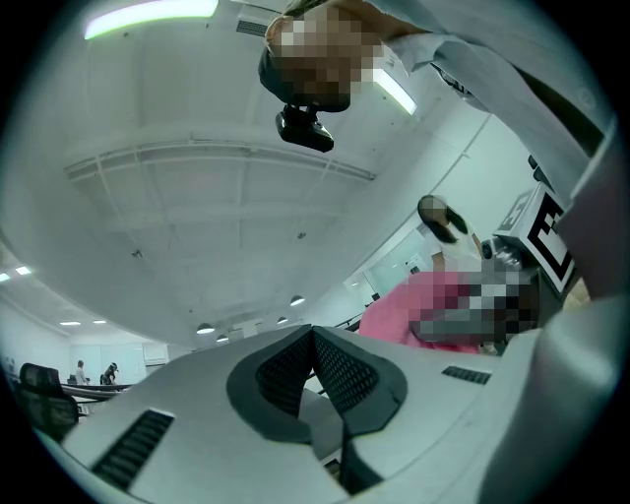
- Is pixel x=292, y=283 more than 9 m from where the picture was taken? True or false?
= false
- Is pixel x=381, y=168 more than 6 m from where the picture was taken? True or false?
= false
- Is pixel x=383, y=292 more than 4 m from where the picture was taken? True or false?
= true
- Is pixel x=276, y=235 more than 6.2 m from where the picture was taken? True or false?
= false
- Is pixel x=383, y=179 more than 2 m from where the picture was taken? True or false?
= true
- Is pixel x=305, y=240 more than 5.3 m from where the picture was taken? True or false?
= false
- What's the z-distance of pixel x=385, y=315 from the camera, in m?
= 0.16
